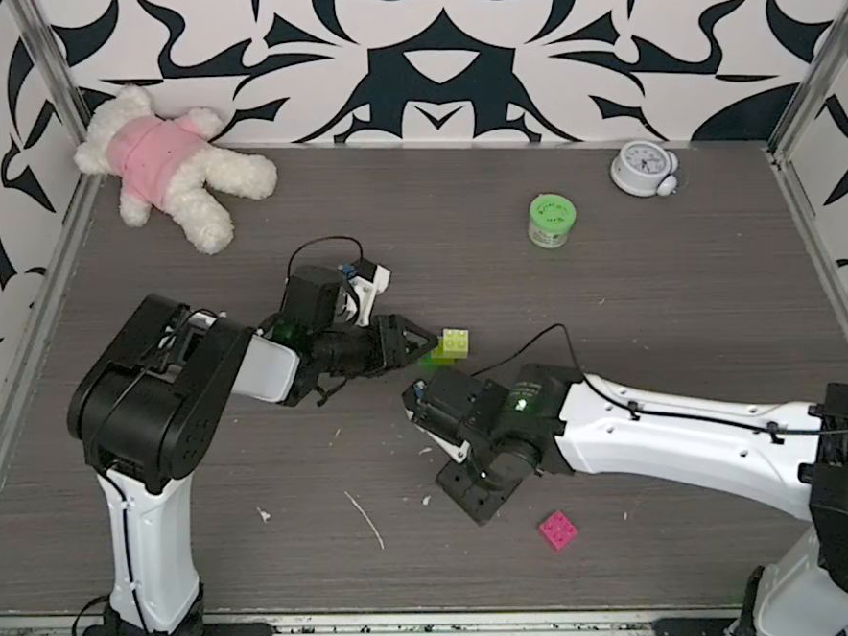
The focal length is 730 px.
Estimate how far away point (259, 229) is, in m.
1.12
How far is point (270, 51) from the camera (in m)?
1.14
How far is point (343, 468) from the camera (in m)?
0.89
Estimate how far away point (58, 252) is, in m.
1.16
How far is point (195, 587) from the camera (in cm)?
66.4
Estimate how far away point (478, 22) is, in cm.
110.0
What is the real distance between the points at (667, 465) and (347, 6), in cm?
78.5
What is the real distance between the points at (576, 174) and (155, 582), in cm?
86.1
